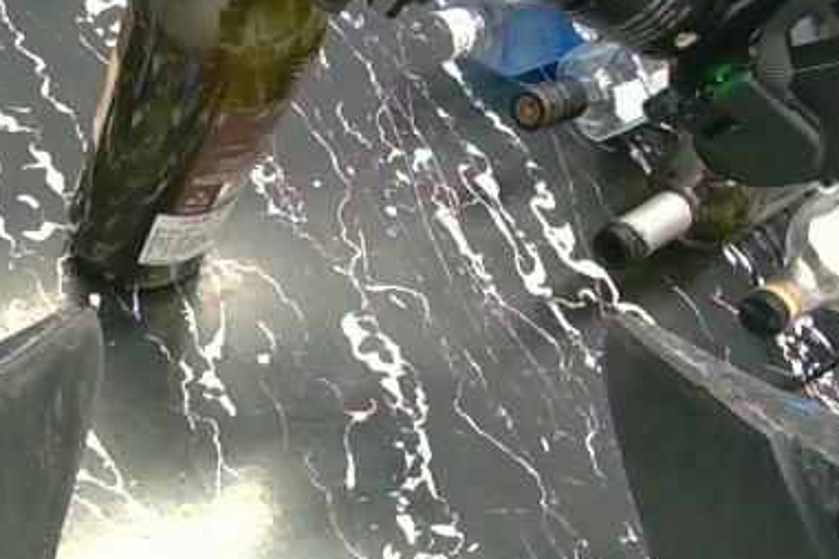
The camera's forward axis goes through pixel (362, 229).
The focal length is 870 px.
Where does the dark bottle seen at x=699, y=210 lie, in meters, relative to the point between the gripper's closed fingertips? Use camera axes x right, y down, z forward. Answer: (0.214, -0.030, 0.393)
